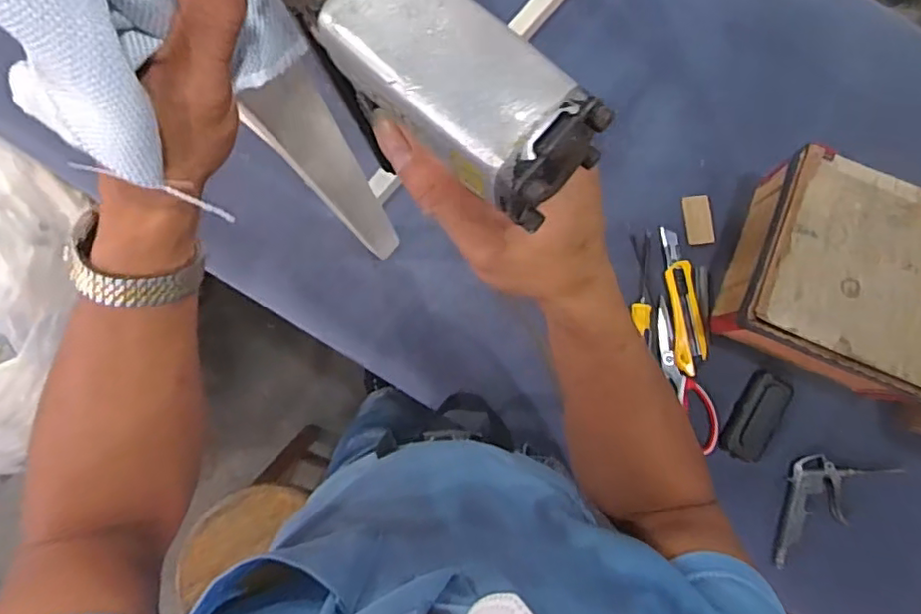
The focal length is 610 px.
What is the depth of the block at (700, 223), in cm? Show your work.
Edge pixels: (694, 195), (701, 245)
Actual size: about 6.2 cm
Size in the image = sqrt((701 - 694)^2 + (245 - 195)^2) = 50 px
Distance from the camera = focal length * actual size / size in the image = 610 * 6.2 / 50 = 75.6 cm
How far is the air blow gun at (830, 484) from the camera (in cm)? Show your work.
Edge pixels: (777, 568), (880, 468)
Actual size: about 17.1 cm
Size in the image = sqrt((880 - 777)^2 + (568 - 468)^2) = 144 px
Distance from the camera = focal length * actual size / size in the image = 610 * 17.1 / 144 = 72.4 cm
